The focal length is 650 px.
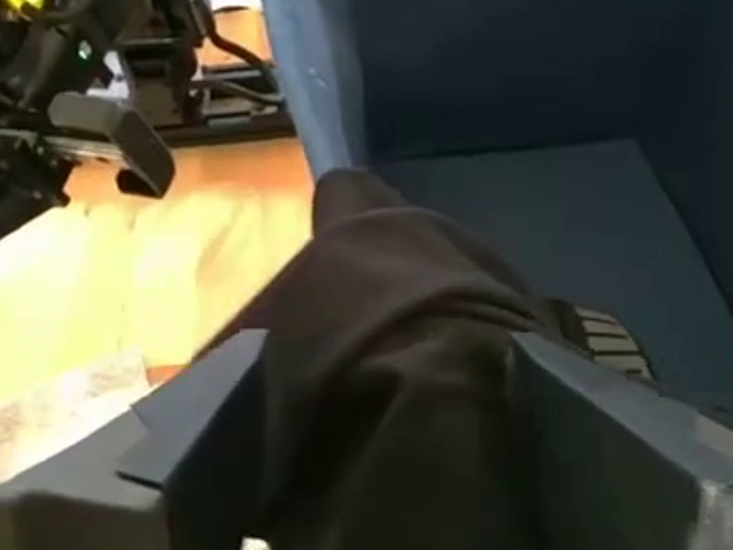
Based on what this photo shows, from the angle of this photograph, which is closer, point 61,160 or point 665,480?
point 665,480

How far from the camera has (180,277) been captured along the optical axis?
1.432ft

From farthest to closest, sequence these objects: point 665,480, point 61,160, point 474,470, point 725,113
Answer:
point 725,113, point 61,160, point 474,470, point 665,480

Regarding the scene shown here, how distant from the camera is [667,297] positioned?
0.419m

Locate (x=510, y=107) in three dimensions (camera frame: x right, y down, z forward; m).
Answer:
(0.095, -0.112, 0.443)

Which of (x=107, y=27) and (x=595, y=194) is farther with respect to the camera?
(x=595, y=194)

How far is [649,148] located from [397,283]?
0.423 m

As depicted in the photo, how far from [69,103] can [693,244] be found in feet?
1.261

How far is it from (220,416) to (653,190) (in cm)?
44.9

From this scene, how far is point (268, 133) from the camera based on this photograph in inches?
19.85

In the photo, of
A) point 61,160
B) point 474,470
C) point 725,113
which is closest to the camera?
point 474,470

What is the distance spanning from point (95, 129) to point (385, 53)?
0.203 metres

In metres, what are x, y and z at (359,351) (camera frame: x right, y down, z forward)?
(-0.001, 0.011, 0.097)

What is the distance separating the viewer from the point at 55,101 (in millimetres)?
260

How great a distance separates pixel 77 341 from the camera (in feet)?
1.338

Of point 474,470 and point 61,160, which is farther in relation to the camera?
point 61,160

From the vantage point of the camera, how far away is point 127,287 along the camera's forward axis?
17.01 inches

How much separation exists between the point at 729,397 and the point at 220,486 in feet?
1.260

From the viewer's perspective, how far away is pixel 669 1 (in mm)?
394

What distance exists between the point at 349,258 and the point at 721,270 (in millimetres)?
381

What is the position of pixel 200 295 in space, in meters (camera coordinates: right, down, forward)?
(-0.111, 0.013, 0.427)

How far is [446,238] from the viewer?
119 millimetres

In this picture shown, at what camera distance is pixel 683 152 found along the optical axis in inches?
17.27
